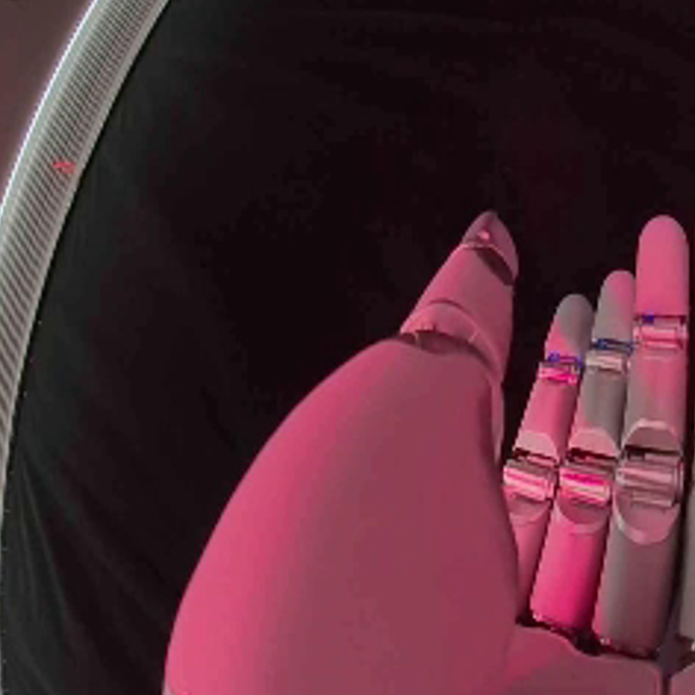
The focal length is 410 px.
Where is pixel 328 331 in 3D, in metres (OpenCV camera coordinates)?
(-0.030, -0.021, 0.634)

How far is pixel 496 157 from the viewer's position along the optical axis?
568 millimetres

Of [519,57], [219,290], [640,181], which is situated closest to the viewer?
[640,181]

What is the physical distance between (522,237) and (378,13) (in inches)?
19.57

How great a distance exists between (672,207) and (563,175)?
0.564ft

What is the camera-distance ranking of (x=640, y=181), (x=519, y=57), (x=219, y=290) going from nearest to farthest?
(x=640, y=181) < (x=519, y=57) < (x=219, y=290)

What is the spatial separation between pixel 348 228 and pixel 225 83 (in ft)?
1.648

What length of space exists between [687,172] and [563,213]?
8.47 inches

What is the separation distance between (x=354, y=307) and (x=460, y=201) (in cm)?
20.7

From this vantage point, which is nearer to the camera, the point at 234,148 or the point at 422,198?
the point at 422,198

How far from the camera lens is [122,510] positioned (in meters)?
0.774

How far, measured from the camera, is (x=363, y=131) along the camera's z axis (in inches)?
26.55

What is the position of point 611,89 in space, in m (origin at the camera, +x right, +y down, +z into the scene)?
(0.404, -0.352, 0.508)

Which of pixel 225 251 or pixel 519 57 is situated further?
pixel 225 251

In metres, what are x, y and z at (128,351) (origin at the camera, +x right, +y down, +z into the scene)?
(-0.490, 0.001, 0.842)

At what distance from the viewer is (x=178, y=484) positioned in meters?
0.718

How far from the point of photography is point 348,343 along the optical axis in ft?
2.023

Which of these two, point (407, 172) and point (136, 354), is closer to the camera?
point (407, 172)

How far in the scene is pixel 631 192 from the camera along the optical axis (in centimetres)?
47.1

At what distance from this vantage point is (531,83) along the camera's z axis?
0.565 m

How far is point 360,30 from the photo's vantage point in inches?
28.62

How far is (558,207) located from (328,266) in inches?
14.32

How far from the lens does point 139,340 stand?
0.830 m
